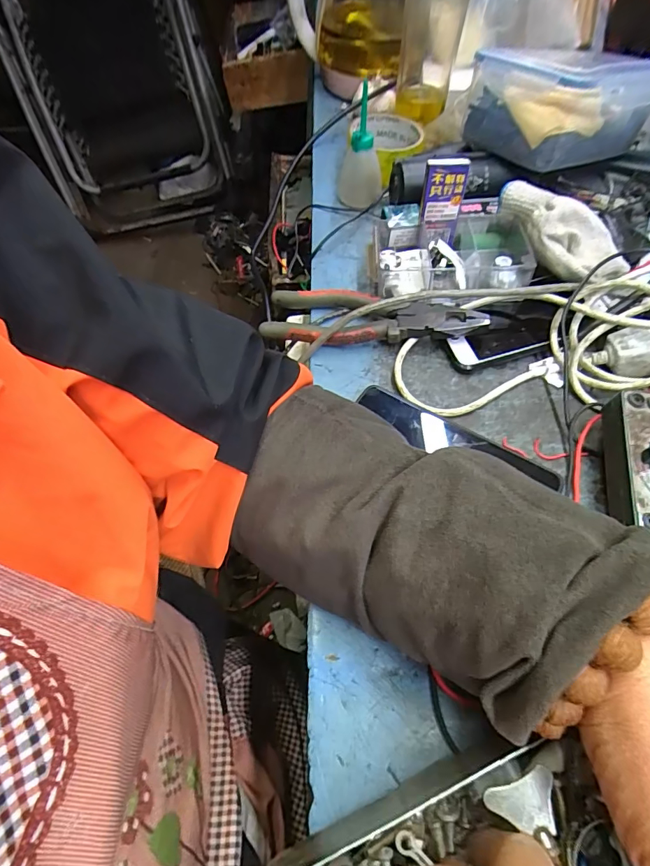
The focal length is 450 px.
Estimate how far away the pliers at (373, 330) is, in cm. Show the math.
Opposite edges: (260, 324), (488, 324)
Physical size across the line of sight ≈ 20.3 cm
Apparent size = 488 - 260 = 228 px
Depth = focal length · physical size / apparent size = 450 · 20.3 / 228 = 40.1 cm
